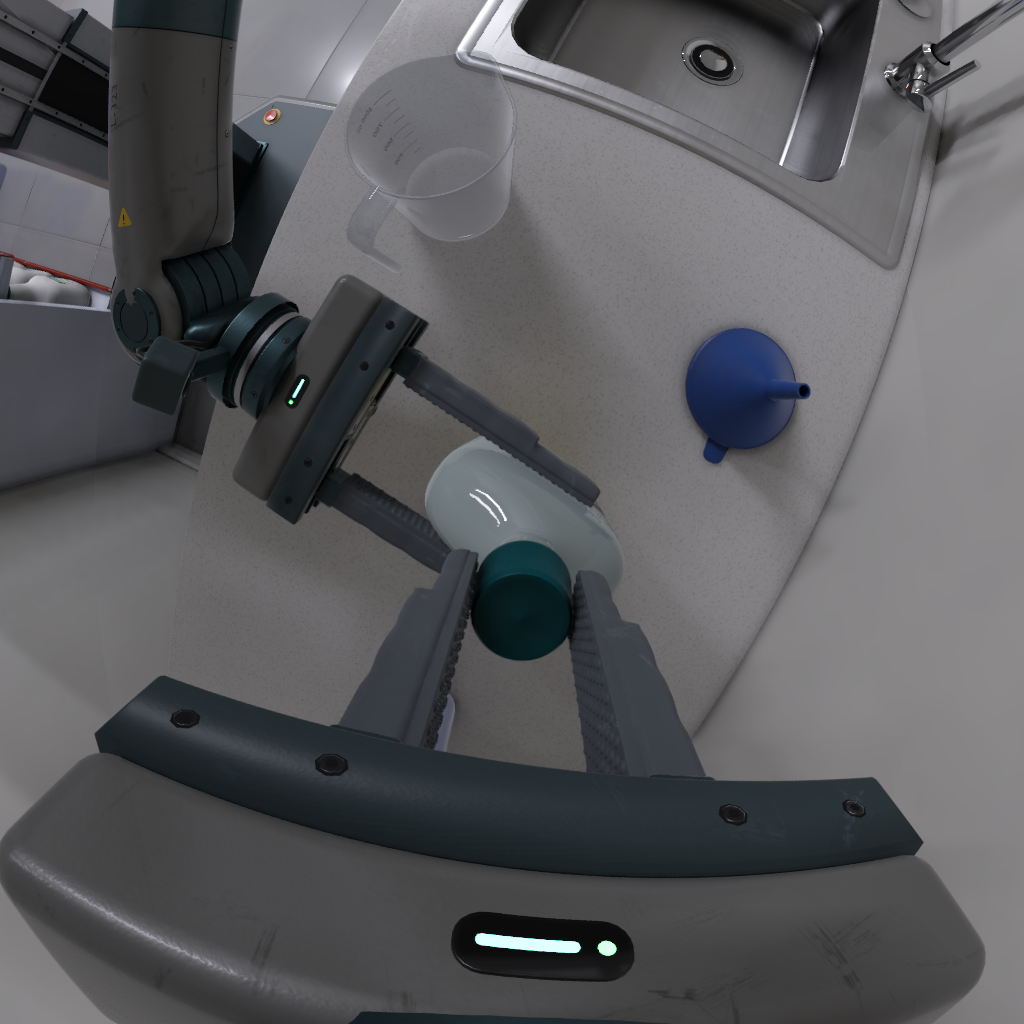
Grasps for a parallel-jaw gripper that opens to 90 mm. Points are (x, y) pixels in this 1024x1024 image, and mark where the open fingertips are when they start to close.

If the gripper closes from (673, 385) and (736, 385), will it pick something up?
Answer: No

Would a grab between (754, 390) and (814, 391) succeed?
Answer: Yes

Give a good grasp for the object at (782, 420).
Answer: [[791, 428], [792, 351]]

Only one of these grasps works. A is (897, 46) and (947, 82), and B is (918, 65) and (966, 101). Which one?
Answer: A

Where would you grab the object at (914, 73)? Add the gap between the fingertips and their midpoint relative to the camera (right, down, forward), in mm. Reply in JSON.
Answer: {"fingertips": [[894, 56], [948, 98]], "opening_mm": 80, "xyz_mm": [451, -477, 314]}

